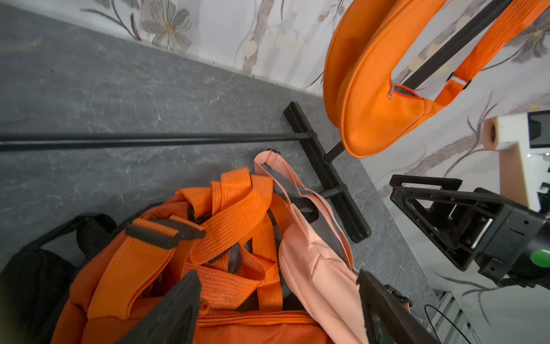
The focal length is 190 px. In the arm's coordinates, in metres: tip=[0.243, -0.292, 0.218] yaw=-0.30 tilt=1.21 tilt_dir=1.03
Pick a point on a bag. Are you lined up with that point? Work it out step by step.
Bag: pixel (375, 110)
Where the gripper would land if it went straight down: (208, 304)
Gap right in the image ≈ 0.124 m
Gap up in the image ≈ 0.186 m
Image right, in the arm's axes = (cos(yaw), sin(yaw)) = (cos(-0.30), sin(-0.30)) = (0.955, -0.296)
Image up, in the arm's axes = (-sin(yaw), cos(yaw)) = (0.296, 0.955)
Move = gap right * image right + gap up * image up = 0.124 * (0.955, -0.296) + 0.186 * (0.296, 0.955) = (0.173, 0.141) m
New position = tip + move = (0.243, -0.292) + (0.173, 0.141) = (0.416, -0.151) m
Distance to move = sqrt(0.173^2 + 0.141^2) = 0.223 m
Lined up (within 0.02 m)? 0.223 >= 0.02, so no
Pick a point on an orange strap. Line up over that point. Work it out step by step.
Orange strap: pixel (495, 41)
Where the gripper would land if it went straight down: (208, 304)
Gap right in the image ≈ 0.188 m
Gap up in the image ≈ 0.215 m
Image right, in the arm's axes = (cos(yaw), sin(yaw)) = (cos(-0.30), sin(-0.30)) = (0.955, -0.296)
Image up, in the arm's axes = (-sin(yaw), cos(yaw)) = (0.296, 0.955)
Move = gap right * image right + gap up * image up = 0.188 * (0.955, -0.296) + 0.215 * (0.296, 0.955) = (0.243, 0.150) m
New position = tip + move = (0.243, -0.292) + (0.243, 0.150) = (0.486, -0.142) m
Distance to move = sqrt(0.243^2 + 0.150^2) = 0.286 m
Lined up to begin with (within 0.02 m)? 0.286 >= 0.02, so no
